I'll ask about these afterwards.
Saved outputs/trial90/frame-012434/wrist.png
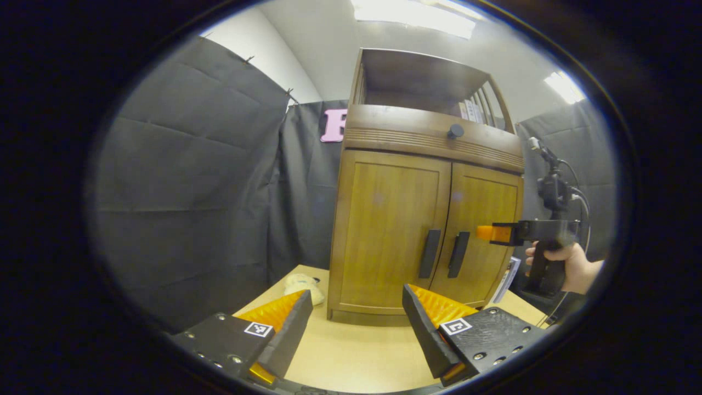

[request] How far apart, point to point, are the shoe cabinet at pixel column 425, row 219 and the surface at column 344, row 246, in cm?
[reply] 26.9 cm.
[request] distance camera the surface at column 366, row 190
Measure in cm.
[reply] 51.9 cm.
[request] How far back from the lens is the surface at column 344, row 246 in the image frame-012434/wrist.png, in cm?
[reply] 52.8 cm.
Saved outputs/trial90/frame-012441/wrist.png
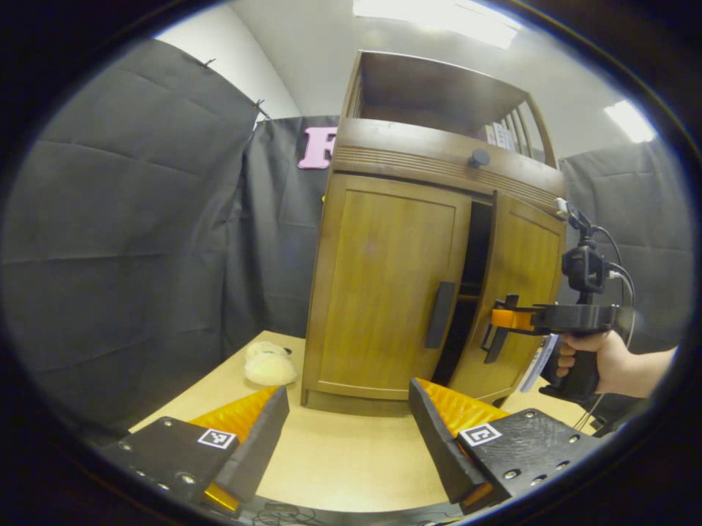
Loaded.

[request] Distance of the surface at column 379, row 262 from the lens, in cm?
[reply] 52.0 cm.
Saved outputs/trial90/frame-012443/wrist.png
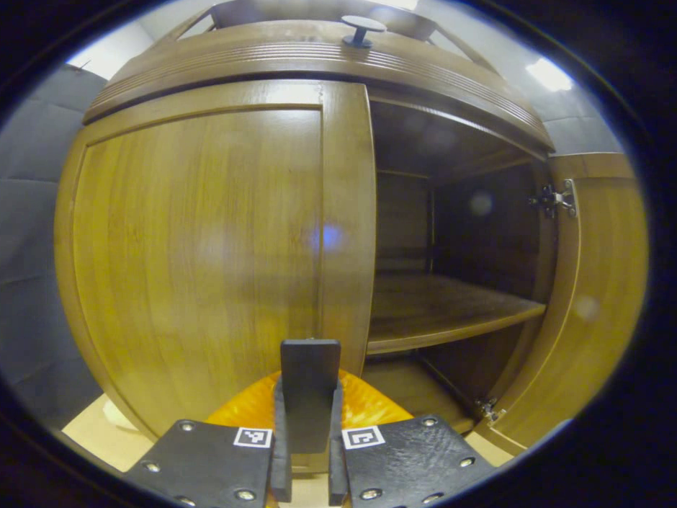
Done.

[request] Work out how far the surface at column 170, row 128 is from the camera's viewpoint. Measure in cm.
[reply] 12.9 cm.
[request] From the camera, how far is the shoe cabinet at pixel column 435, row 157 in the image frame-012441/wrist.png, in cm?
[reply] 49.5 cm.
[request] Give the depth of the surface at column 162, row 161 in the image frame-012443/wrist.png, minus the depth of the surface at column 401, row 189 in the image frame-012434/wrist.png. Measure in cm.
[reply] -38.0 cm.
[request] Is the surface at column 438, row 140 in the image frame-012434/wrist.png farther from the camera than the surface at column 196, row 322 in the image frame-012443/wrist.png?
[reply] Yes.
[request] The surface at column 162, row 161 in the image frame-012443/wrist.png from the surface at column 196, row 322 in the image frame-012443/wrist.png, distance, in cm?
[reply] 15.6 cm.
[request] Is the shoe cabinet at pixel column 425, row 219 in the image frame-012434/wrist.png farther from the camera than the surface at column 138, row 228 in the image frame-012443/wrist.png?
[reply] Yes.
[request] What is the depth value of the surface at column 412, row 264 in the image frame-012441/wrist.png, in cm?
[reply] 52.0 cm.
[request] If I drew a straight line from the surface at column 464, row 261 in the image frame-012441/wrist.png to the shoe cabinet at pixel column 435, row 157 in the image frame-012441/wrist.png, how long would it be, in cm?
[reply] 30.1 cm.
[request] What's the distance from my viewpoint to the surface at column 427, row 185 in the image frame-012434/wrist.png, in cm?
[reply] 50.6 cm.
